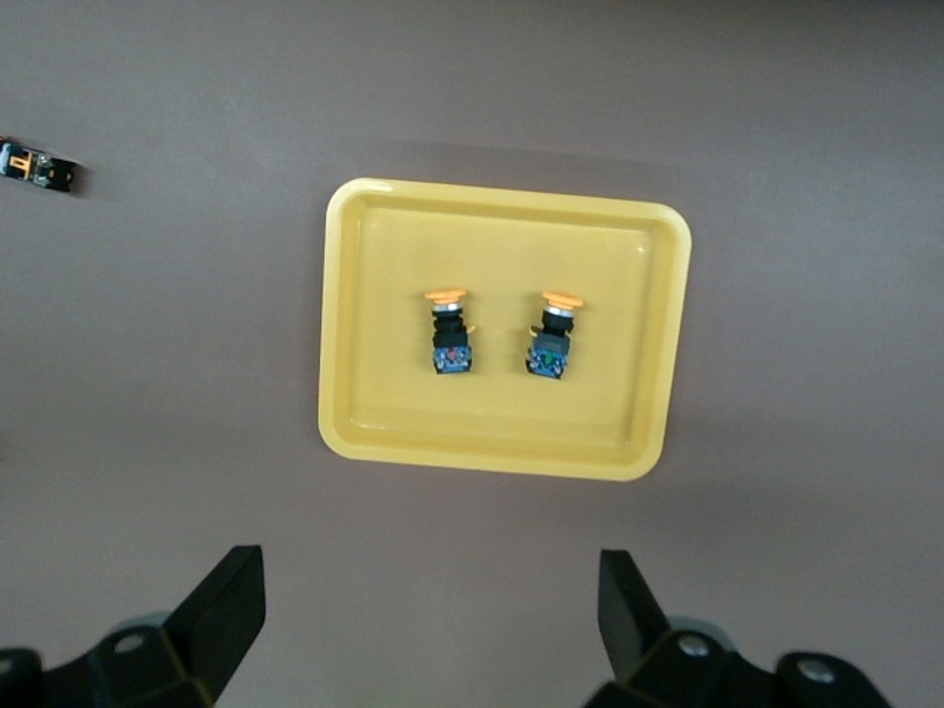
The real-world width of the yellow tray is close to 33 cm.
